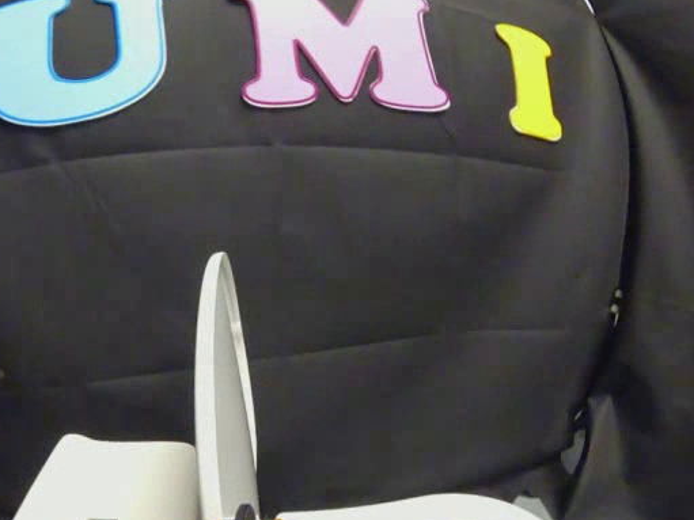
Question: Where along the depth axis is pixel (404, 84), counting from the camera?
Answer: 74.6 cm.

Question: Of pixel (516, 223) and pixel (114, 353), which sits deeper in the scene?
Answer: Pixel (516, 223) is further.

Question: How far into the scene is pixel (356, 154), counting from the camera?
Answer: I'd say 73.5 cm.

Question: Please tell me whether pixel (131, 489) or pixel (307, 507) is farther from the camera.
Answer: It would be pixel (307, 507).

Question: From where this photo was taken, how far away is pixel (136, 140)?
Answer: Looks like 60.4 cm.

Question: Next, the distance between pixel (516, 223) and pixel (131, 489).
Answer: That's roughly 85.1 cm.

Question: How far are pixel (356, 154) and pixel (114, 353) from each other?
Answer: Around 54.7 cm.

